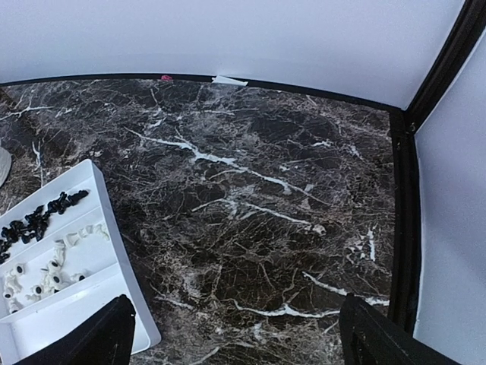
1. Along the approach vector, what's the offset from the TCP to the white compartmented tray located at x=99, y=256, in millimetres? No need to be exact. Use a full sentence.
The axial distance from the jaws to the white compartmented tray is 169 mm.
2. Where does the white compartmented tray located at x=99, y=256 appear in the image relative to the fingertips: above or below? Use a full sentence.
The white compartmented tray located at x=99, y=256 appears above the fingertips in the image.
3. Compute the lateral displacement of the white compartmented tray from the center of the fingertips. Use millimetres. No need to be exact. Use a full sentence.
The lateral move that lines the hand up with the white compartmented tray is 183 mm to the left.
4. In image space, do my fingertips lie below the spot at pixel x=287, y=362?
No.
